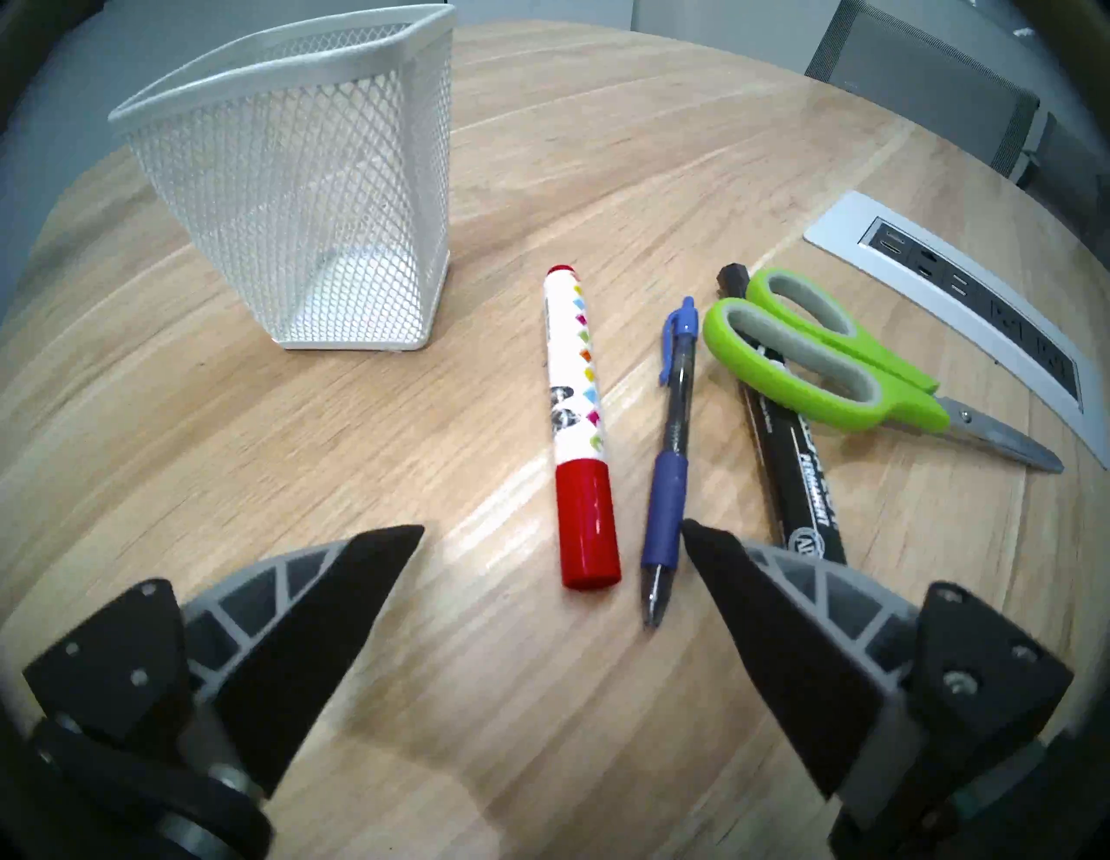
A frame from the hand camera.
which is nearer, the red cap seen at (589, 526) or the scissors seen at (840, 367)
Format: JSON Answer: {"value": "red cap"}
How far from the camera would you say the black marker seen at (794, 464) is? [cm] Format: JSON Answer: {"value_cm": 13}
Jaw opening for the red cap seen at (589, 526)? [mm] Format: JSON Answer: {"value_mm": 16}
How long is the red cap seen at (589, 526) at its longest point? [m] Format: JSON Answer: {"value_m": 0.04}
